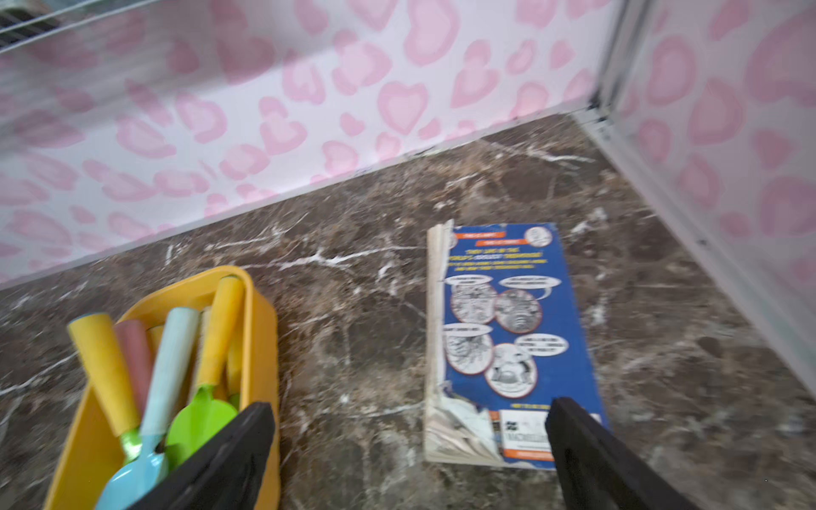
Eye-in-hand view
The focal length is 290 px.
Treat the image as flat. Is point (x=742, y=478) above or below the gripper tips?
below
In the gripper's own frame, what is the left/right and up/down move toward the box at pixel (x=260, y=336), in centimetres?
left 13.9 / down 9.8
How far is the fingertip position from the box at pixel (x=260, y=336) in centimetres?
22.6
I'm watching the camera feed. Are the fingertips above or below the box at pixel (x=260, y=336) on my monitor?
below
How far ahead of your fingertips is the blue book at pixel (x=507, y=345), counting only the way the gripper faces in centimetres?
11.9
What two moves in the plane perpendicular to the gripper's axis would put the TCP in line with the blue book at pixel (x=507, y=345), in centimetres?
right 8.4 / down 8.0
